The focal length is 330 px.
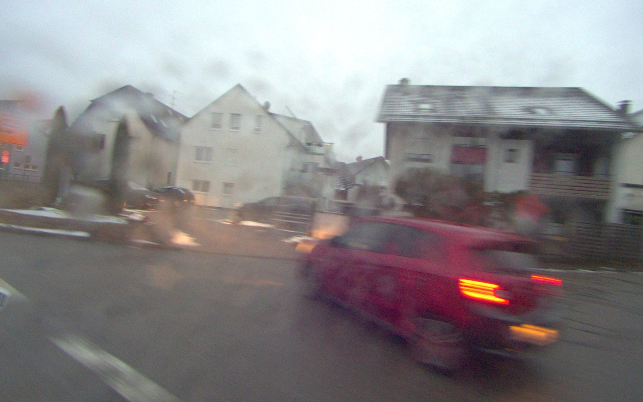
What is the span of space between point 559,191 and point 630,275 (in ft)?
19.5

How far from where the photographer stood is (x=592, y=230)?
14837 millimetres

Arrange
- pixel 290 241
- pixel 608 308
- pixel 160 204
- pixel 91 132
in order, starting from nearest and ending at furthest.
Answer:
1. pixel 608 308
2. pixel 290 241
3. pixel 160 204
4. pixel 91 132

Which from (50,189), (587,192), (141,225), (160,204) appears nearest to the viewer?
(141,225)

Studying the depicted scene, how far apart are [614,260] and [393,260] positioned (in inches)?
648

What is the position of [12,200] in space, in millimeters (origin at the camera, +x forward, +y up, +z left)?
(10399, 285, 9772)

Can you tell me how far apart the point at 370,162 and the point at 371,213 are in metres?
53.9

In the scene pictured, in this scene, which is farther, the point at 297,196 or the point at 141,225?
the point at 297,196

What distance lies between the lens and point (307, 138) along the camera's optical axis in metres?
34.4

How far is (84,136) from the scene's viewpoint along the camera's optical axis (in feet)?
95.7

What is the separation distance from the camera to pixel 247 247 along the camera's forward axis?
1030 cm

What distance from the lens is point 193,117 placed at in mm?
29292

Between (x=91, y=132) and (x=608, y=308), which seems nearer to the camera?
(x=608, y=308)

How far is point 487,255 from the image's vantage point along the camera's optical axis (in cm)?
317

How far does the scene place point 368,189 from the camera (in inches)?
1559

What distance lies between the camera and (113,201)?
12.7m

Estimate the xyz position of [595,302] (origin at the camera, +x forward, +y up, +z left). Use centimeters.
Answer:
(736, -198, -607)

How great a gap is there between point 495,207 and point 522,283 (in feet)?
41.5

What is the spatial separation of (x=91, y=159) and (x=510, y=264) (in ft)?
114

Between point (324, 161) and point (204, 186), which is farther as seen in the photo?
point (204, 186)

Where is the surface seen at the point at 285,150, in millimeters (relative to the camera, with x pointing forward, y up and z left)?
(28077, 4877, 3220)

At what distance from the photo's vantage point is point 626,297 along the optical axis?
812 cm

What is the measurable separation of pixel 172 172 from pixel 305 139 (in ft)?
46.4
